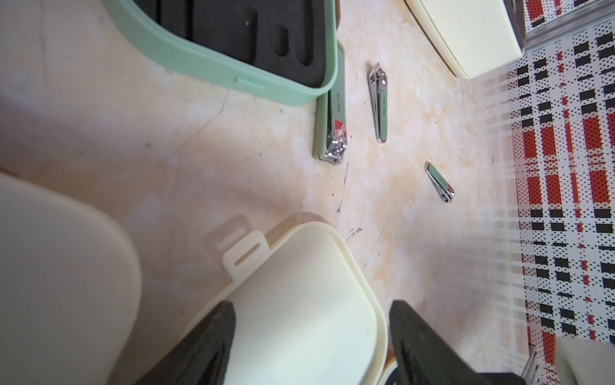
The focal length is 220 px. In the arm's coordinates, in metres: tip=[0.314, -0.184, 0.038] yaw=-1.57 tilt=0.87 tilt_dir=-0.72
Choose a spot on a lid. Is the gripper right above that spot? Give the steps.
Lid: at (310, 332)
Going straight down, the gripper lands at: (281, 297)
Offset right in the image ≈ 0.020 m
Offset up in the image ≈ -0.021 m
Image right, in the arm's axes = (cos(yaw), sin(yaw)) = (cos(-1.57), sin(-1.57)) = (0.001, -1.000)
Image up, in the arm's axes = (-sin(yaw), cos(yaw)) = (1.000, 0.001)
Move = offset right × image right + offset up × image up = 0.020 × (0.001, -1.000) + (-0.021) × (1.000, 0.001) = (-0.021, -0.020) m
New position = tip + move = (0.314, -0.184) + (-0.021, -0.020) = (0.293, -0.204) m
Length of the move = √((-0.021)² + (-0.020)²) = 0.029 m
Lined up (within 0.02 m)? 0.029 ≥ 0.02, so no
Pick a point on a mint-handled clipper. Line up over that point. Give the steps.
Mint-handled clipper: at (376, 76)
Going straight down, the gripper lands at: (281, 297)
Offset right in the image ≈ 0.080 m
Offset up in the image ≈ 0.147 m
Image right, in the arm's axes = (cos(yaw), sin(yaw)) = (cos(-1.57), sin(-1.57)) = (0.001, -1.000)
Image up, in the arm's axes = (-sin(yaw), cos(yaw)) = (1.000, 0.001)
Move = offset right × image right + offset up × image up = 0.080 × (0.001, -1.000) + 0.147 × (1.000, 0.001) = (0.147, -0.080) m
New position = tip + move = (0.314, -0.184) + (0.147, -0.080) = (0.461, -0.264) m
Length of the move = √(0.147² + (-0.080)²) = 0.167 m
Already lined up (within 0.02 m)? 0.167 ≥ 0.02, so no
